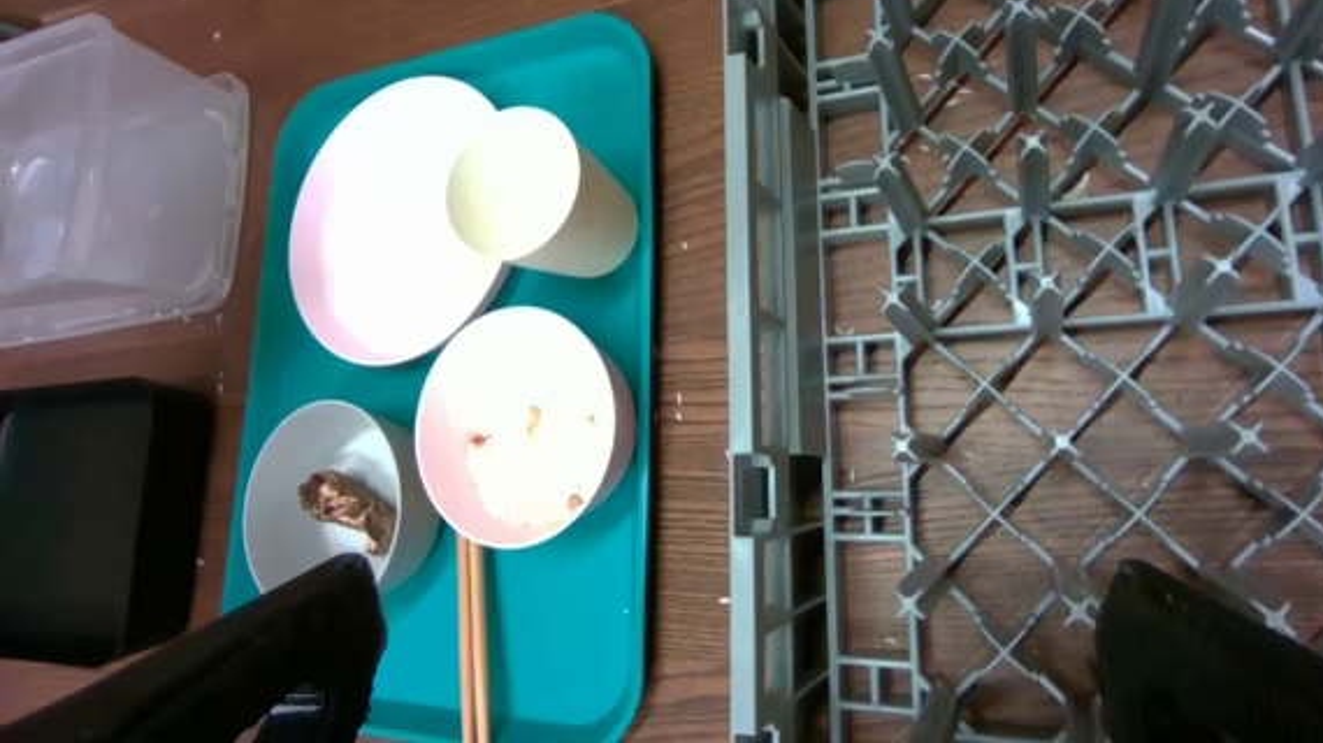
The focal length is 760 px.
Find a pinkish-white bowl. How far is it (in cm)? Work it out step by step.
Pixel: (388, 279)
Endpoints: (386, 86), (402, 359)
Apparent size = √((402 − 386)² + (359 − 86)²) = 273 px
True size ≈ 18.2 cm
Depth = focal length × true size / apparent size = 760 × 18.2 / 273 = 50.7 cm
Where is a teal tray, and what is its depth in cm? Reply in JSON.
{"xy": [569, 68], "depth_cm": 46.3}
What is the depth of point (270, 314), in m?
0.512
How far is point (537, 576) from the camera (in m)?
0.409
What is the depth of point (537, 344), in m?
0.394
